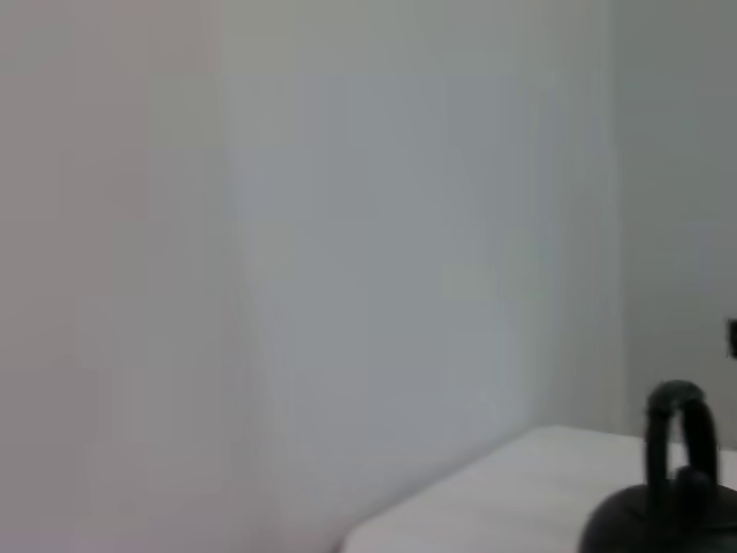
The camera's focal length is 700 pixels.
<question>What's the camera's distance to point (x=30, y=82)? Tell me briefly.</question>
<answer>It's roughly 401 mm from the lens.</answer>
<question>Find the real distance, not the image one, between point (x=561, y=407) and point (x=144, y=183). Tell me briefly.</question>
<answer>650 mm or so.</answer>
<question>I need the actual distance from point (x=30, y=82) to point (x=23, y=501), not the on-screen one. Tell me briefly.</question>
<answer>Roughly 240 mm.</answer>
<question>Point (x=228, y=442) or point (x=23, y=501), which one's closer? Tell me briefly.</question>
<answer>Point (x=23, y=501) is in front.</answer>
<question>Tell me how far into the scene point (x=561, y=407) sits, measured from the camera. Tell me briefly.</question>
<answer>915 mm or so.</answer>
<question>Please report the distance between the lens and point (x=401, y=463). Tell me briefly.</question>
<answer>Roughly 670 mm from the viewpoint.</answer>
